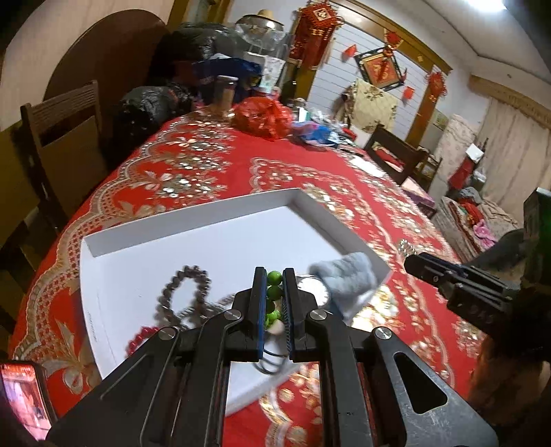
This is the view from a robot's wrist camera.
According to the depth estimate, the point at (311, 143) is 71 centimeters from the camera.
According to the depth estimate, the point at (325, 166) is 60 centimeters from the camera.
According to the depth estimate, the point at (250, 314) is 8 centimeters from the camera.
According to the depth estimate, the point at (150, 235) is 23 centimeters from the camera.
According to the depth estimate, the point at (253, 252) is 27 centimeters from the camera.
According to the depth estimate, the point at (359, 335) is 7 centimeters from the camera.
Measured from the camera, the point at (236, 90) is 72 centimeters away.
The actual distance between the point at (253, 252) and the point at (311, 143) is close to 57 centimeters.
